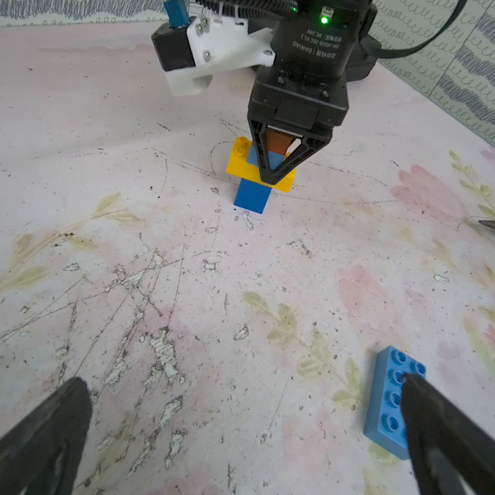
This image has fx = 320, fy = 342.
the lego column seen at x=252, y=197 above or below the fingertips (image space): above
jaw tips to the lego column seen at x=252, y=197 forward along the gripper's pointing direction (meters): 0.236
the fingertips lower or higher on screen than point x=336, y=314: lower
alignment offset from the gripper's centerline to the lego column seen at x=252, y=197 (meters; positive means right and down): [0.008, 0.044]
